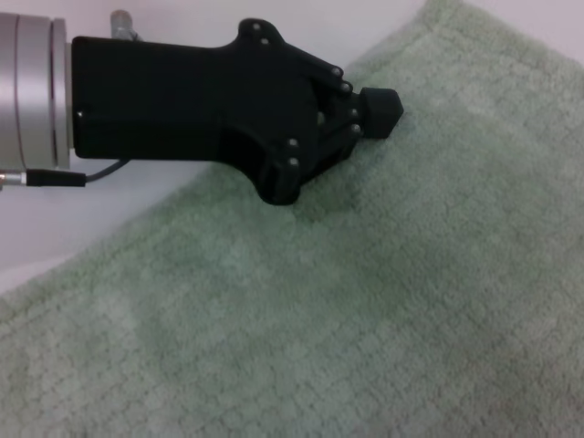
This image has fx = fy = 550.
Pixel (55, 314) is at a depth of twenty-five centimetres.
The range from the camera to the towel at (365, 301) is twenty-three centimetres.
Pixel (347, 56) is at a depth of thirty centimetres.
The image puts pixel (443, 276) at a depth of twenty-three centimetres.
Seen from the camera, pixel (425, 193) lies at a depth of twenty-five centimetres.
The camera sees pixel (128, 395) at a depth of twenty-two centimetres.
